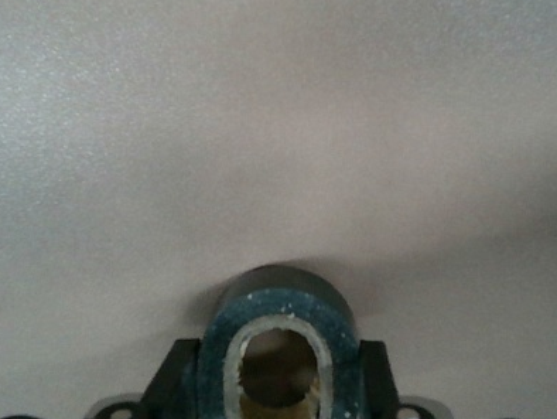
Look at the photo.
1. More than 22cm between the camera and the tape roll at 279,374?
No
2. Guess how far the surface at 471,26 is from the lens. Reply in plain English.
The z-distance from the camera to the surface at 471,26 is 14.1cm.
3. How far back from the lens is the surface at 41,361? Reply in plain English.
The picture puts the surface at 41,361 at a depth of 17.0cm.
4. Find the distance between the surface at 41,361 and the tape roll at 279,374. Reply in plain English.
Going straight from the surface at 41,361 to the tape roll at 279,374 covers 7.1cm.
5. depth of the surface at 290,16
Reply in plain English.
The surface at 290,16 is at a depth of 14.3cm.
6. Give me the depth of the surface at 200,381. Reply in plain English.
The range from the camera to the surface at 200,381 is 15.0cm.
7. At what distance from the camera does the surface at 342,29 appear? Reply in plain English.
The depth of the surface at 342,29 is 14.3cm.
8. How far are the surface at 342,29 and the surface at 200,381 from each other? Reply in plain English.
The surface at 342,29 and the surface at 200,381 sit about 10.2cm from each other.
